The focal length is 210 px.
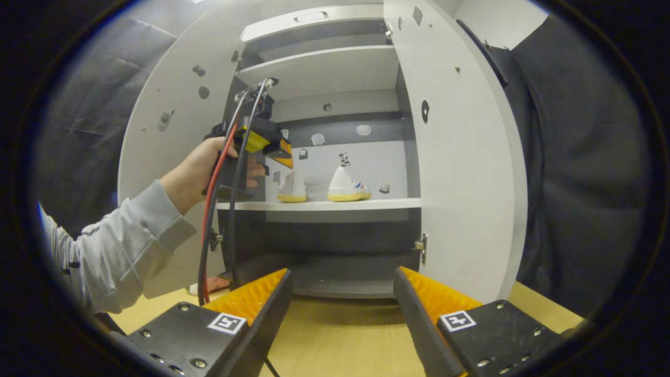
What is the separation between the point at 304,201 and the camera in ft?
1.514

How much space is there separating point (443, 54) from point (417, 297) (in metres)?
0.264

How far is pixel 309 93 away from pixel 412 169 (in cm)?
49.3

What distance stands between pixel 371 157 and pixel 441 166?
16.49 inches

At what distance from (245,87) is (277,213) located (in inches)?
20.27

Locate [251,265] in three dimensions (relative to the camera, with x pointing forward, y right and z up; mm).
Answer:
(507, -242, -250)

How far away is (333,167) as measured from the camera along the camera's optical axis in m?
0.674

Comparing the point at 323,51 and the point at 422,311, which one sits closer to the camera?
the point at 422,311

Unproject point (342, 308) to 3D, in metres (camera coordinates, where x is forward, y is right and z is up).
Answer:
(0.451, 0.017, -0.366)

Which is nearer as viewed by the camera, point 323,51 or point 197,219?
point 197,219

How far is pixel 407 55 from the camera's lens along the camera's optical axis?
28.6 cm

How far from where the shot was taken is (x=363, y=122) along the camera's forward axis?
25.91 inches

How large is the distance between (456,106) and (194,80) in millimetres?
536

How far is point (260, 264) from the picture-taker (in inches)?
20.41

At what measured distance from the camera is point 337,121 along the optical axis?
0.676 metres

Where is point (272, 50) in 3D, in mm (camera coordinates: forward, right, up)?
(564, -244, 597)

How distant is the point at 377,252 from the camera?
0.596 m

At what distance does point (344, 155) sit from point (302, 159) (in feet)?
0.491

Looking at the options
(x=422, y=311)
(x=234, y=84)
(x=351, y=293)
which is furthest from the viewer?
(x=234, y=84)

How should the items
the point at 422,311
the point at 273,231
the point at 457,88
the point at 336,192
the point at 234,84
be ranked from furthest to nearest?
the point at 273,231 → the point at 234,84 → the point at 336,192 → the point at 457,88 → the point at 422,311

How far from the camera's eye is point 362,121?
0.660m

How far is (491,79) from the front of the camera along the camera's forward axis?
0.095 m

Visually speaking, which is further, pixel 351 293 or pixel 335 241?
pixel 335 241
